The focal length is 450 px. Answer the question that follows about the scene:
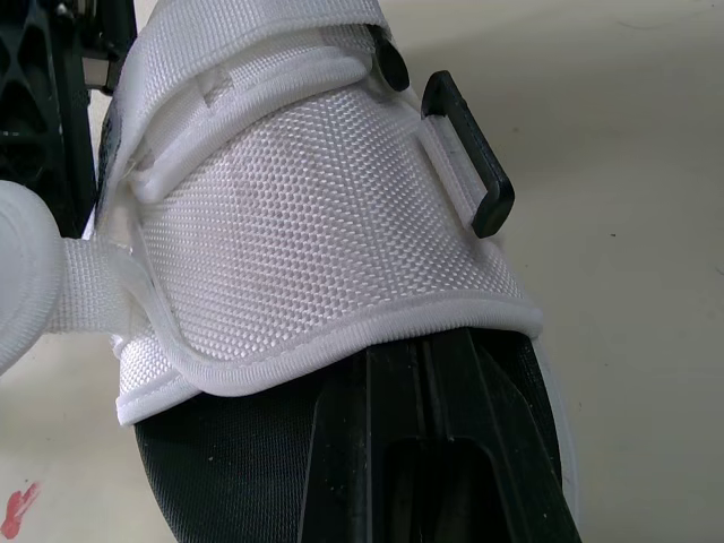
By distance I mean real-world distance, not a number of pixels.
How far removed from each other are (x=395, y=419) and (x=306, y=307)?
2.3 cm

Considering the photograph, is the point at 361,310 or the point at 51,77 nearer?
the point at 361,310

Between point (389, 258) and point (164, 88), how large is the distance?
0.056 m

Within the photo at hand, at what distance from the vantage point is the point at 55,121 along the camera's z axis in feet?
0.314

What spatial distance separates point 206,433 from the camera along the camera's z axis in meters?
0.093

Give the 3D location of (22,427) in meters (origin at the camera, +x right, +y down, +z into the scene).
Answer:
(-0.124, 0.056, 0.160)

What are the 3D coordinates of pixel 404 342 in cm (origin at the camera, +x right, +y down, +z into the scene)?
(0.6, 1.1, 6.8)

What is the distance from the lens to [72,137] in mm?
99

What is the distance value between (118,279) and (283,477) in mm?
53

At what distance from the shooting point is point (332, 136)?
8.5cm

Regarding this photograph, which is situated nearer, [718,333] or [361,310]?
[361,310]

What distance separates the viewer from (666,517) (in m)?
0.089

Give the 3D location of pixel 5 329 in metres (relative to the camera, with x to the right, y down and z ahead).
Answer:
(-0.059, 0.009, 0.073)

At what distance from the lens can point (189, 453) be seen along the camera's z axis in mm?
93

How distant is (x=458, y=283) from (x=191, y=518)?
72 millimetres

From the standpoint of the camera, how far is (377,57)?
9.5 cm

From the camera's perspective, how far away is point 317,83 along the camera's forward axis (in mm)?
86

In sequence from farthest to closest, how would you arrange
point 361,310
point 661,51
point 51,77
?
1. point 661,51
2. point 51,77
3. point 361,310

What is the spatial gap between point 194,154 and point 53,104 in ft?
0.123

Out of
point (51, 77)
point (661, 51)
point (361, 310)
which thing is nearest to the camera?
point (361, 310)

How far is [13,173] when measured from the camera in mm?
92

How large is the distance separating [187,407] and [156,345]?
0.049 ft

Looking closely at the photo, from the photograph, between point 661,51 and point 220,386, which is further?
point 661,51
